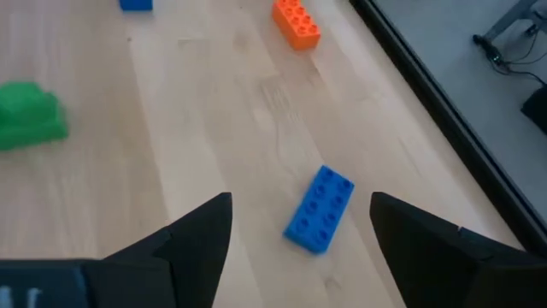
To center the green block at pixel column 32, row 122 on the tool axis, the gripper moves seven inches left and zero inches up.
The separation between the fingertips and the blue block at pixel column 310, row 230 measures four inches.
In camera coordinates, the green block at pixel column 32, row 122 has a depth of seven inches.
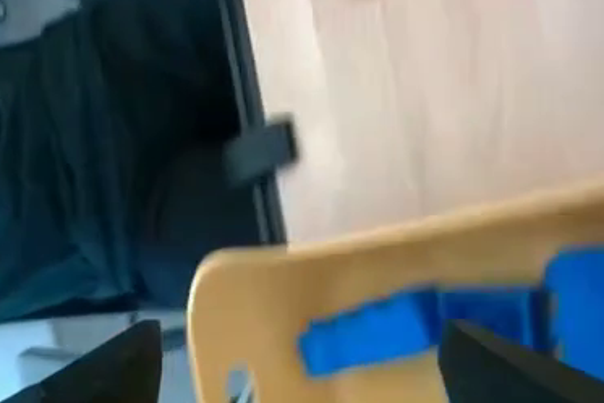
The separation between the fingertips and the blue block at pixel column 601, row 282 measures four inches.
